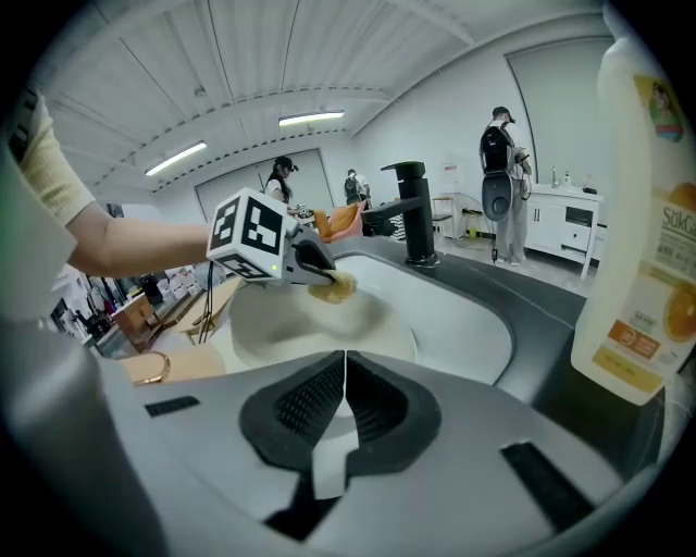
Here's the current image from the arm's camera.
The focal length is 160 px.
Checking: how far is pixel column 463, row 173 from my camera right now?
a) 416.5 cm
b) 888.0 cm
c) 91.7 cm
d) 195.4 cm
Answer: d
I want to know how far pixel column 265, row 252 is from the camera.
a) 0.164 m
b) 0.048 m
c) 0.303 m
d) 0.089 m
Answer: a
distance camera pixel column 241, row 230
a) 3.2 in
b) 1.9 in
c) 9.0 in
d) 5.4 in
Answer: d
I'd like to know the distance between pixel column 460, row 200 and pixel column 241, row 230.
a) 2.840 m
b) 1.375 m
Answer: a
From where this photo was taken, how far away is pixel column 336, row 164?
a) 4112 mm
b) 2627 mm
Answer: a
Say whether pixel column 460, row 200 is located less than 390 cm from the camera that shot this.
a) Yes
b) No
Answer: a
